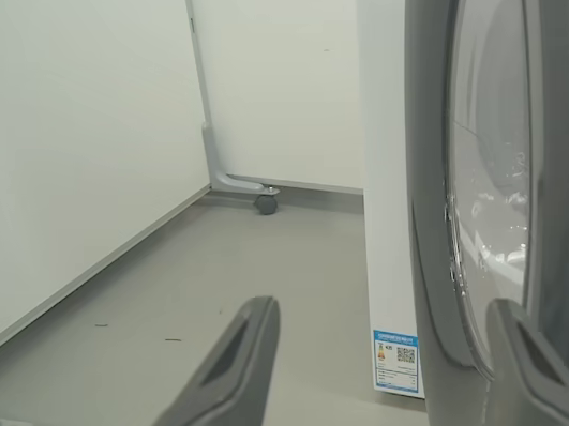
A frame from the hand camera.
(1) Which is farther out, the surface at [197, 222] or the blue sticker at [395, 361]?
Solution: The surface at [197, 222].
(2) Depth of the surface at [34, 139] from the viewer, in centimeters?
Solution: 95.1 centimeters.
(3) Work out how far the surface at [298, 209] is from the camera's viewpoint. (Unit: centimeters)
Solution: 141.1 centimeters.
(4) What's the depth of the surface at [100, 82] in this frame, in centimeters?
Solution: 104.5 centimeters.
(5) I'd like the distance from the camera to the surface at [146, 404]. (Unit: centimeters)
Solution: 83.4 centimeters.
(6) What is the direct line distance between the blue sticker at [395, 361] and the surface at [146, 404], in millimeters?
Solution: 385 millimeters.
